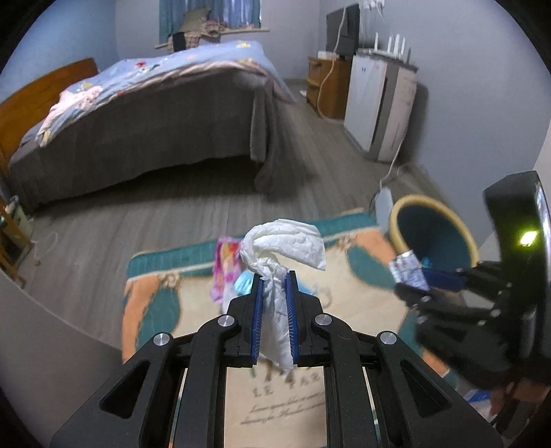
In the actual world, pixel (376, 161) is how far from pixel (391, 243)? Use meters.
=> 0.860 meters
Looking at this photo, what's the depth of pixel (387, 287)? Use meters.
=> 0.315 meters
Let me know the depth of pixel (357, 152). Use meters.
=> 1.105 meters
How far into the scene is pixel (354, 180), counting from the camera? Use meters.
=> 0.915 meters
